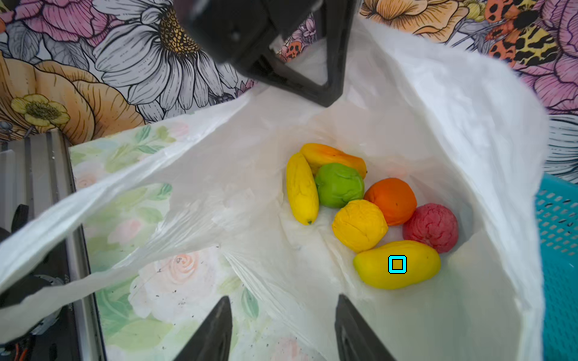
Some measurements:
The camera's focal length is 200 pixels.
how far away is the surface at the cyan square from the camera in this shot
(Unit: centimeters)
Around 26.2 cm.
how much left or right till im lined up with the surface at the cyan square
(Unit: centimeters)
Right: 15.1 cm.
